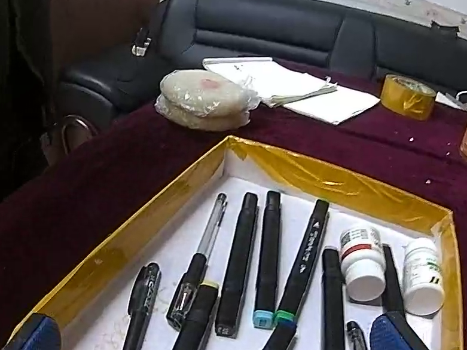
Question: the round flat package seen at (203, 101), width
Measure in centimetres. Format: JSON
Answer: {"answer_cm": 12.1}

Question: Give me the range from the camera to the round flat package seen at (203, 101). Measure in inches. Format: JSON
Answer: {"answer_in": 16.5}

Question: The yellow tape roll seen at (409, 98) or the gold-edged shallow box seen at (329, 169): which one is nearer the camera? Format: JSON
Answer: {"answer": "gold-edged shallow box"}

